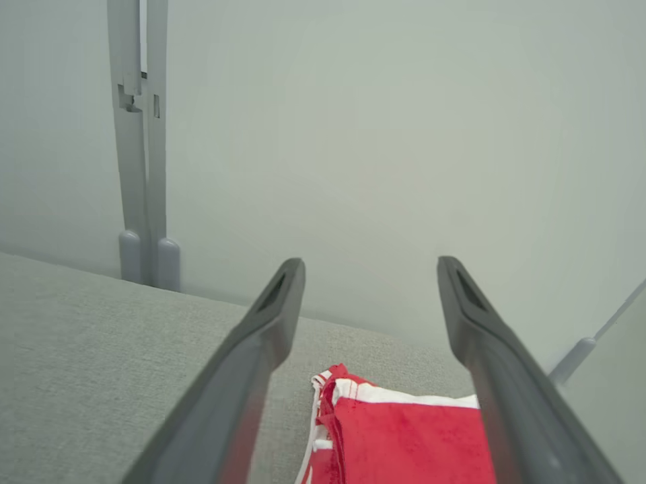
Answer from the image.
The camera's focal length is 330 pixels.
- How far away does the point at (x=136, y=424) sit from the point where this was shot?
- 0.258m
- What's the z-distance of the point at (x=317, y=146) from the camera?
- 0.548m
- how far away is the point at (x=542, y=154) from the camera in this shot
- 0.527m
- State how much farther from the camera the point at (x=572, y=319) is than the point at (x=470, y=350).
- 0.628m
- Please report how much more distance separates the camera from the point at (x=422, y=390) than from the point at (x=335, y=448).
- 0.101m
